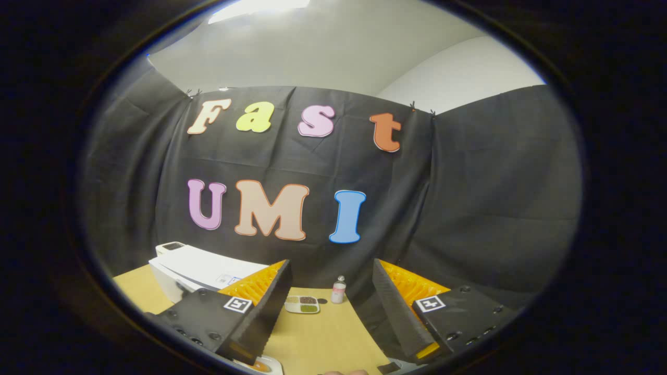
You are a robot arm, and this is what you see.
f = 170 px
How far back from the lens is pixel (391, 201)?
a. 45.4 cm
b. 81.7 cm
b
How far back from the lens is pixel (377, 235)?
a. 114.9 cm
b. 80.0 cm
b
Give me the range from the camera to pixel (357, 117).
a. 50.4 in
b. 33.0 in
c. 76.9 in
b
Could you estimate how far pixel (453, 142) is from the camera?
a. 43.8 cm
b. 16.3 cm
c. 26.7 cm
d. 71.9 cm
d
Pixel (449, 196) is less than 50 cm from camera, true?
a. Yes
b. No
b
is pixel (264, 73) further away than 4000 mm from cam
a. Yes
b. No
b
